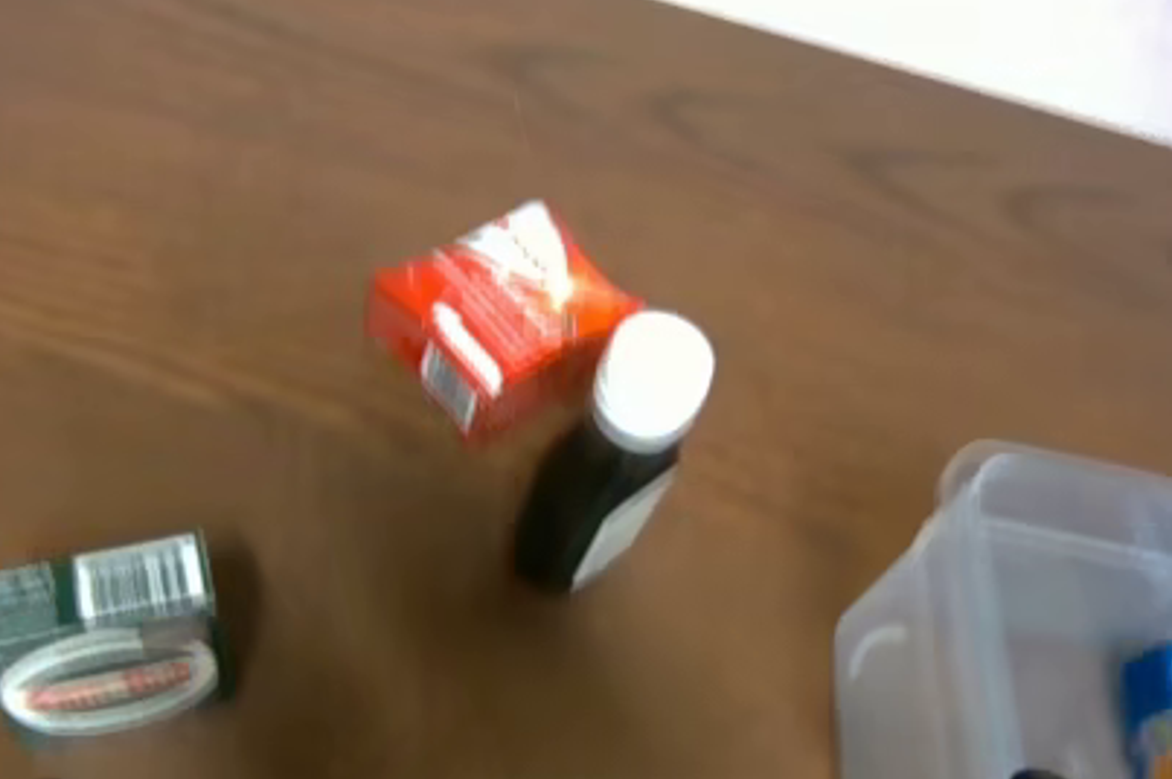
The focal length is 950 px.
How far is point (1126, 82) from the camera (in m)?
0.56
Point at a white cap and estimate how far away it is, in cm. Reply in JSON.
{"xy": [661, 356], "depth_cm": 26.0}
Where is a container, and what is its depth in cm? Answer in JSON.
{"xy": [1080, 559], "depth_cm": 31.9}
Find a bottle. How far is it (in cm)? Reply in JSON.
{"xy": [609, 463], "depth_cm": 28.0}
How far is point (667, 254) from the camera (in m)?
0.45
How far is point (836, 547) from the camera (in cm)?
37.5
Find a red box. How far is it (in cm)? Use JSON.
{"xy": [498, 312], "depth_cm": 35.7}
